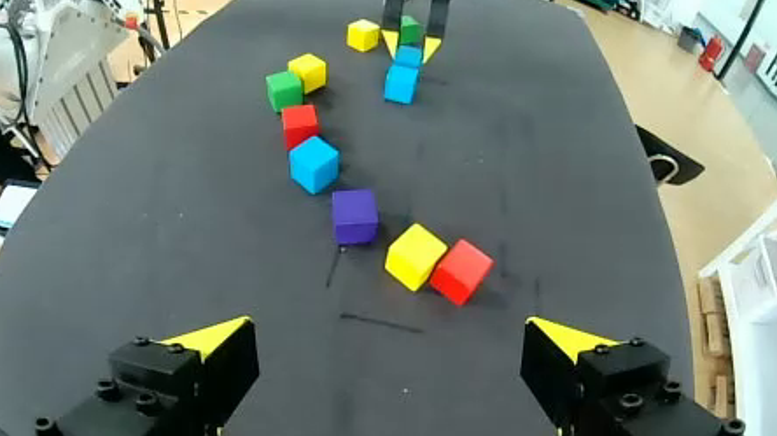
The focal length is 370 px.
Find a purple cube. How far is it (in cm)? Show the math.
Pixel: (354, 205)
Edge pixels: (356, 189), (356, 244)
Size in the image = 244 - 189 = 55 px
True size: about 4.0 cm
Distance from the camera = focal length * true size / size in the image = 370 * 4.0 / 55 = 26.9 cm
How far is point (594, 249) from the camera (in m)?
0.309
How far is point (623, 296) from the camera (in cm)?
28.0
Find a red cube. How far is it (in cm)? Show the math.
Pixel: (455, 277)
Edge pixels: (443, 259), (477, 284)
Size in the image = sqrt((477 - 443)^2 + (284 - 259)^2) = 42 px
True size: about 2.9 cm
Distance from the camera = focal length * true size / size in the image = 370 * 2.9 / 42 = 25.5 cm
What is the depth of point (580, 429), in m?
0.065
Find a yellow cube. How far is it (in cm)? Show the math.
Pixel: (413, 254)
Edge pixels: (396, 279), (431, 233)
Size in the image = sqrt((431 - 396)^2 + (279 - 233)^2) = 58 px
True size: about 4.2 cm
Distance from the camera = focal length * true size / size in the image = 370 * 4.2 / 58 = 26.8 cm
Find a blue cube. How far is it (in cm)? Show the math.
Pixel: (312, 158)
Edge pixels: (297, 147), (332, 182)
Size in the image = sqrt((332 - 297)^2 + (182 - 147)^2) = 49 px
True size: about 4.1 cm
Distance from the camera = focal length * true size / size in the image = 370 * 4.1 / 49 = 31.0 cm
